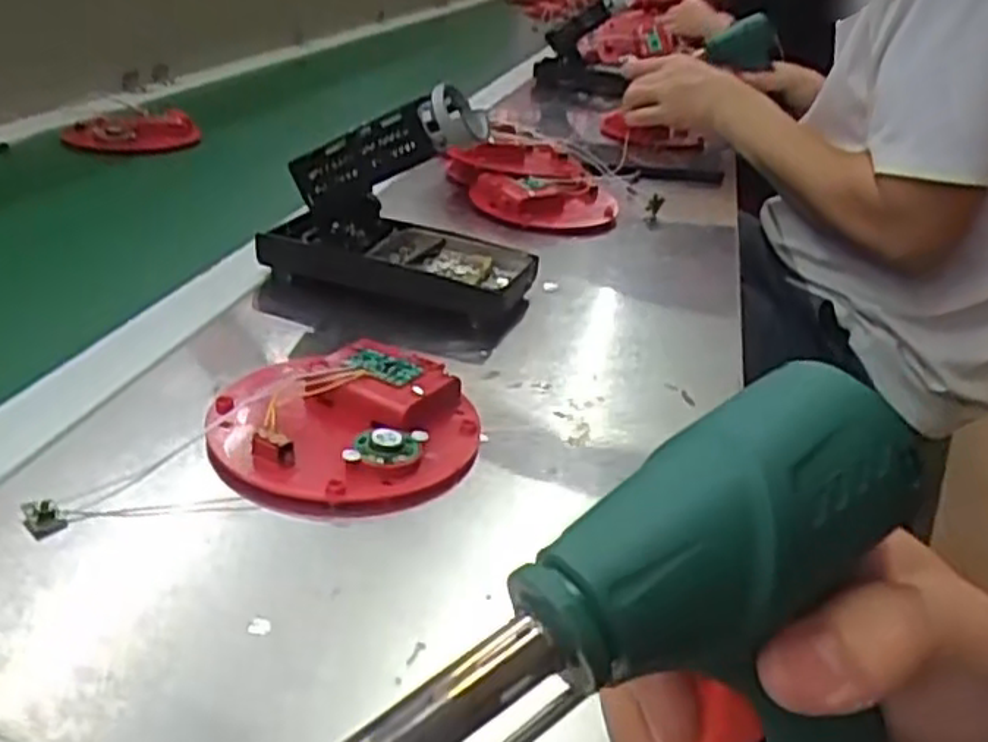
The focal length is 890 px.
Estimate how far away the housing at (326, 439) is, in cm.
39.7
